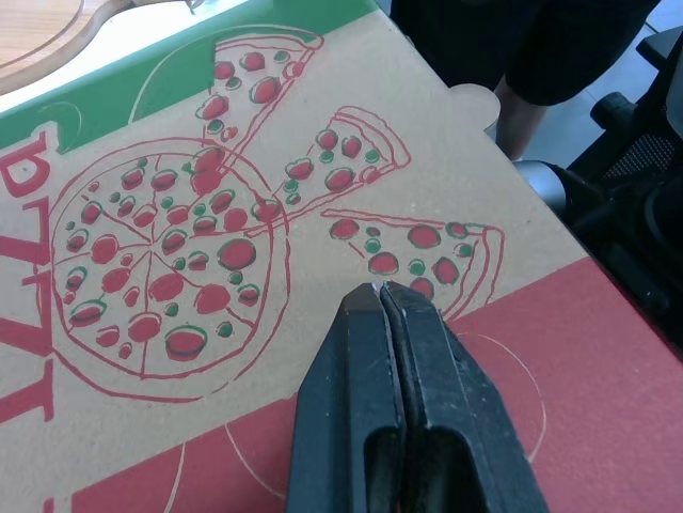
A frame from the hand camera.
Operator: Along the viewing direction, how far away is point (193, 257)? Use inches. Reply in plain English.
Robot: Point (193, 257) lies at roughly 4.9 in from the camera.
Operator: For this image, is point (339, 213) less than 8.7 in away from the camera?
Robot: yep
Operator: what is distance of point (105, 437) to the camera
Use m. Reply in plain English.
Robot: Looking through the camera, point (105, 437) is about 0.101 m away.
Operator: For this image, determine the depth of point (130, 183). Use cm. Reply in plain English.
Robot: Seen from the camera, point (130, 183) lies at a depth of 14.5 cm.
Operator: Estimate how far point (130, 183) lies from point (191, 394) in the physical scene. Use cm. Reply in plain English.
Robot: Point (191, 394) and point (130, 183) are 8.1 cm apart.
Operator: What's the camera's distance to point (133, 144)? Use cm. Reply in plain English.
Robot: In camera coordinates, point (133, 144) has a depth of 15.4 cm.
